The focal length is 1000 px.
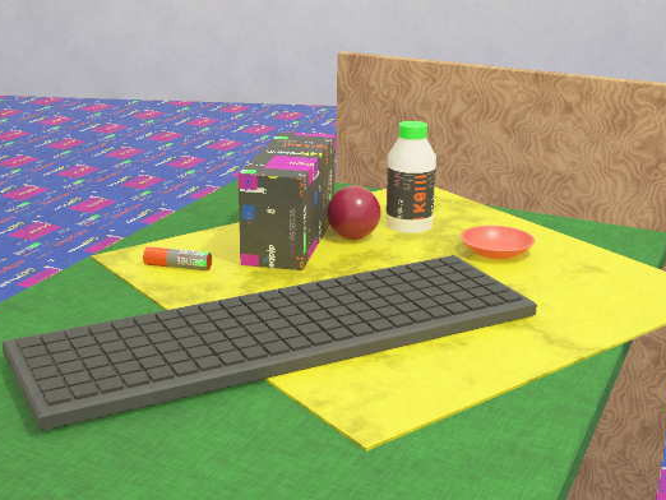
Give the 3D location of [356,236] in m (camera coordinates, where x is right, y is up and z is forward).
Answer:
(0.025, 0.014, 1.044)

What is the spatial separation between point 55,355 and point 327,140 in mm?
415

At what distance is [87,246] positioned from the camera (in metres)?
2.793

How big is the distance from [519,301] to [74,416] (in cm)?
39.6

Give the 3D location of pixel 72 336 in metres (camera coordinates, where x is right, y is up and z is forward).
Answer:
(-0.208, -0.069, 0.801)

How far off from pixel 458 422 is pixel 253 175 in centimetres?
34.7

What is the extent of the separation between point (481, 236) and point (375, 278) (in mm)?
181

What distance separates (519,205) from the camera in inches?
57.53

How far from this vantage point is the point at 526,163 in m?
1.436

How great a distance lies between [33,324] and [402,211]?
40.8 cm

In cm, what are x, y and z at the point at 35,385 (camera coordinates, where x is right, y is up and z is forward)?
(-21.7, -9.9, 73.1)

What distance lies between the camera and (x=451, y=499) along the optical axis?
63.3cm

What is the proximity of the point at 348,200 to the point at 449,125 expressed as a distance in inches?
18.99

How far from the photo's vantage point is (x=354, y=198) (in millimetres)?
1031

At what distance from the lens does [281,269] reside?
980mm

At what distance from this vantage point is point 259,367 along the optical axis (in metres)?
0.765

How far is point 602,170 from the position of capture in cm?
139.2

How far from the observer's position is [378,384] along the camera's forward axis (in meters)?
0.766
